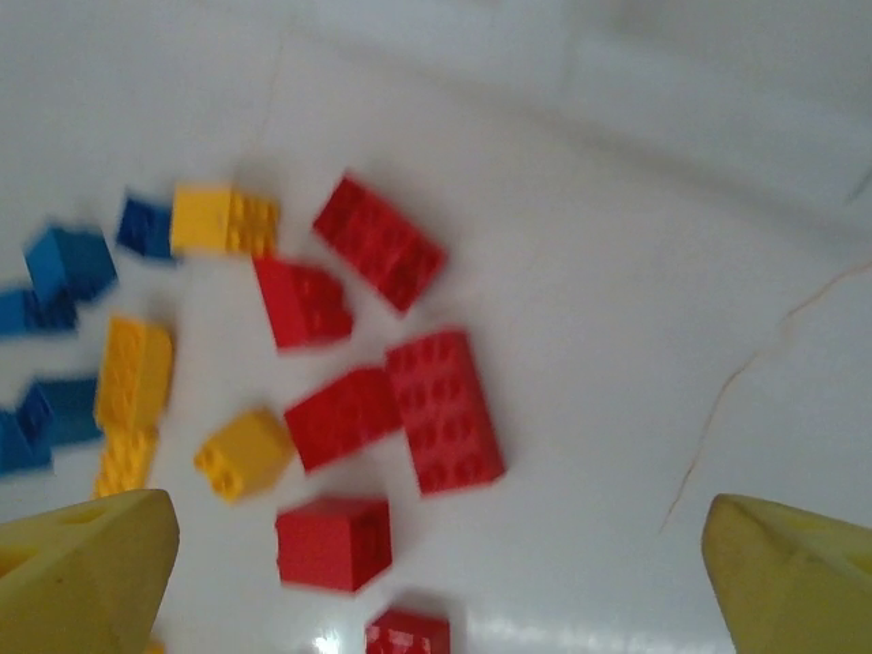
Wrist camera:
Put a dot at the midpoint of the blue lego at (68,259) and the red lego at (368,232): is the blue lego at (68,259) to the dot's right or left?

Left.

Sweeping your eyes across from the right edge, would the blue lego at (68,259) be seen before or after the midpoint?

After.

